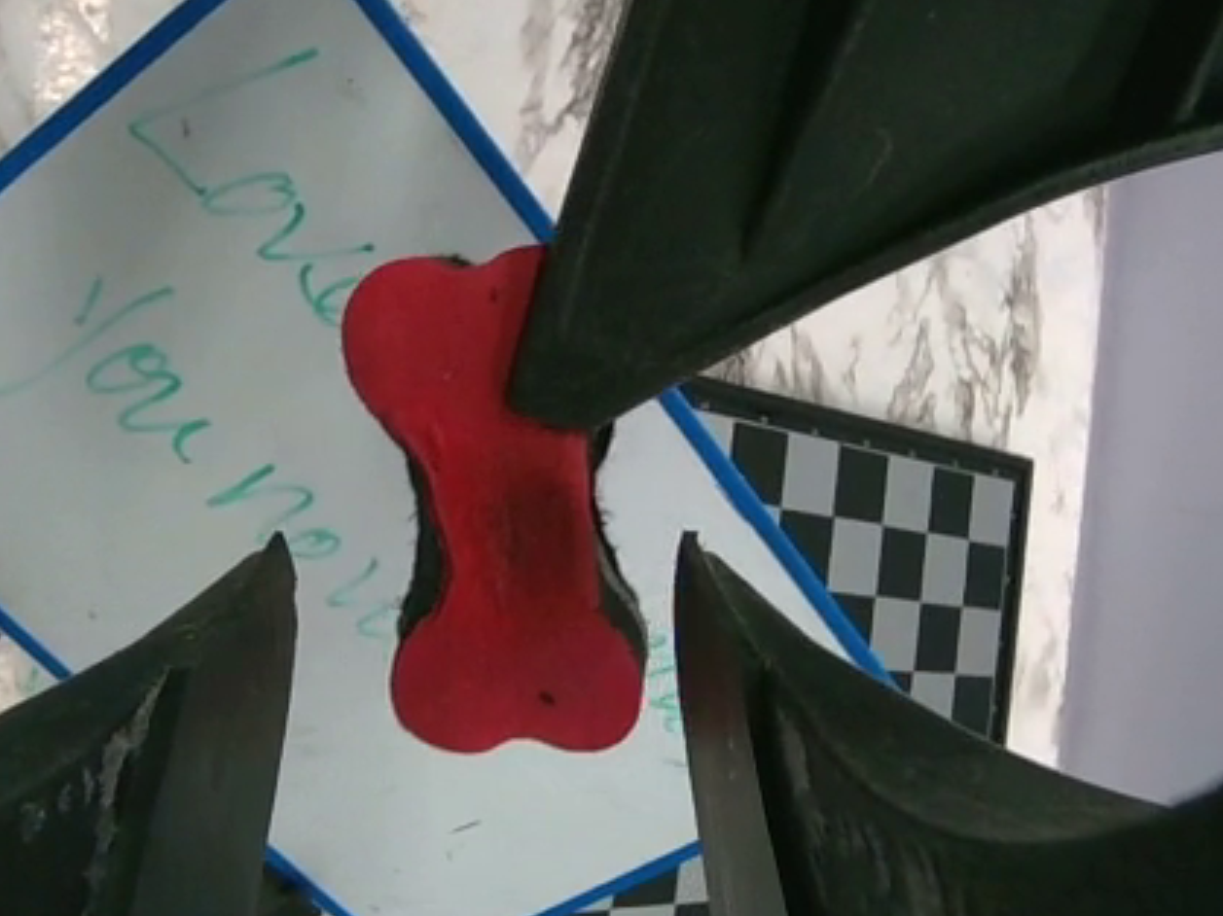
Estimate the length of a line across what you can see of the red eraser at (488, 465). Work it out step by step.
Actual size ≈ 6.8 cm
Endpoints: (460, 264), (527, 735)
Size in pixels = √((527 − 460)² + (735 − 264)²) = 476 px
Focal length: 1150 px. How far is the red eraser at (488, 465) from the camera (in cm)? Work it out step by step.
Distance = focal length × actual size / size in pixels = 1150 × 6.8 / 476 = 16.4 cm
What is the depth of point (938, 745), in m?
0.084
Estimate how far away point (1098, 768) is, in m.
0.685
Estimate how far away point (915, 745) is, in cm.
8.4
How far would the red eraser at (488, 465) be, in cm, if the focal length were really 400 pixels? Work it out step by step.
Distance = focal length × actual size / size in pixels = 400 × 6.8 / 476 = 5.7 cm
